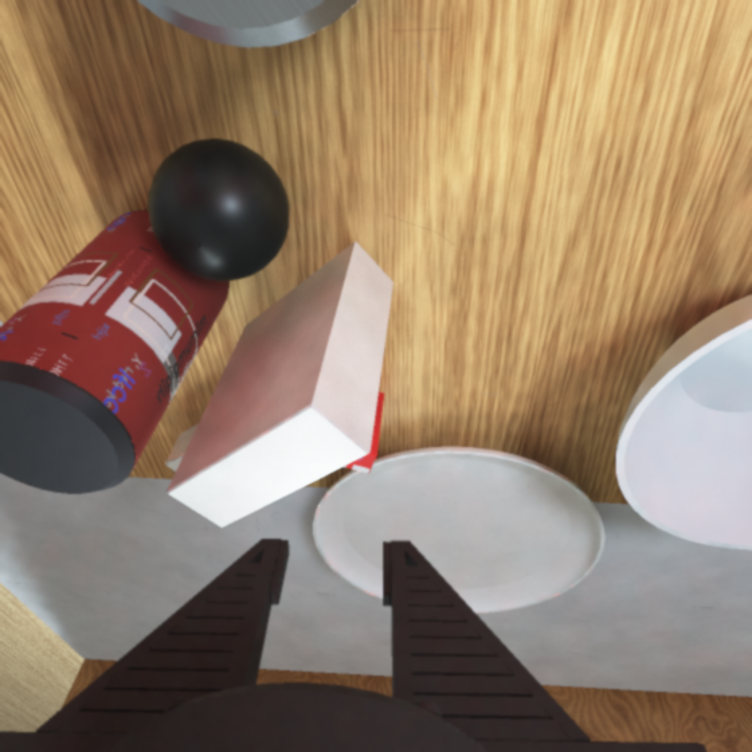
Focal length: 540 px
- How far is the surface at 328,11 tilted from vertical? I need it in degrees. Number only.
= 45
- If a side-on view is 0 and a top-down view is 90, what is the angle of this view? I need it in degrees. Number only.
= 49
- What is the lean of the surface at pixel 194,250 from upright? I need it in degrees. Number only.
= 81
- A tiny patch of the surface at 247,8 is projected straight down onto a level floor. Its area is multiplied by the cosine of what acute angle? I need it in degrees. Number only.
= 0
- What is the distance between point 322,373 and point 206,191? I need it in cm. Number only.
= 8
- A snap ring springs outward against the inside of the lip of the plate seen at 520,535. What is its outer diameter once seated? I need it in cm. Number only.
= 20
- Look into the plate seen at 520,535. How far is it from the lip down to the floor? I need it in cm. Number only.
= 1
